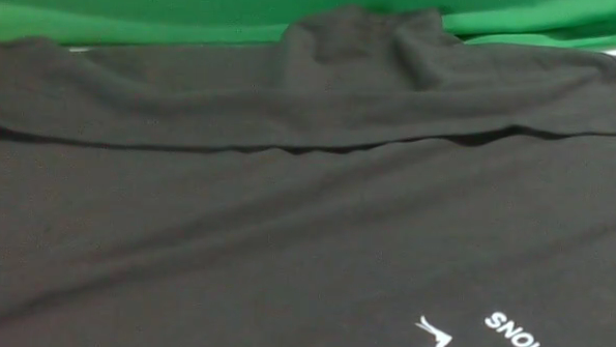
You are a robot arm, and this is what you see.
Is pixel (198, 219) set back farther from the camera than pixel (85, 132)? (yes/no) No
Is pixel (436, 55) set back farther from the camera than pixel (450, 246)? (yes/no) Yes
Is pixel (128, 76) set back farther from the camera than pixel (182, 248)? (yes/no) Yes
